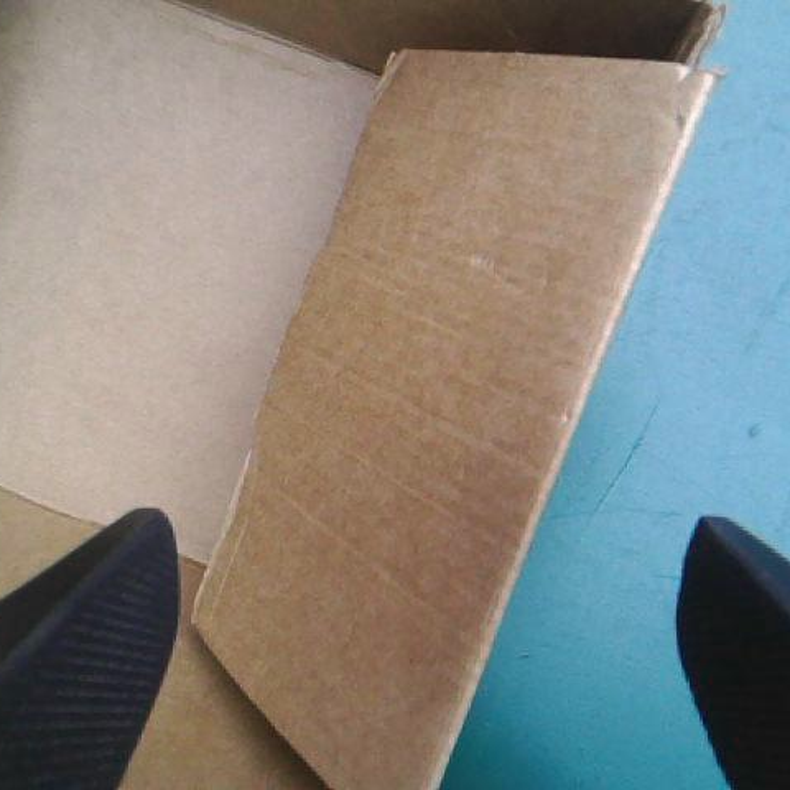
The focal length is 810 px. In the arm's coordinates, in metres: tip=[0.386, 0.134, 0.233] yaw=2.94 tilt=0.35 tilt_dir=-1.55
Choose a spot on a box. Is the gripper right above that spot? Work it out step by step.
Box: at (124, 171)
Where the gripper would land: (461, 444)
Error right in the image ≈ -0.116 m
Error up in the image ≈ 0.091 m
Image right, in the arm's axes = (cos(yaw), sin(yaw)) = (cos(2.94), sin(2.94)) = (-0.980, 0.200)
Image up, in the arm's axes = (-sin(yaw), cos(yaw)) = (-0.200, -0.980)
Move = error right × image right + error up × image up = -0.116 × (-0.980, 0.200) + 0.091 × (-0.200, -0.980) = (0.095, -0.112) m
Goal = tip + move = (0.386, 0.134) + (0.095, -0.112) = (0.481, 0.022) m
Distance to move = √(0.095² + (-0.112)²) = 0.147 m
Lined up (within 0.02 m)? 0.147 ≥ 0.02, so no
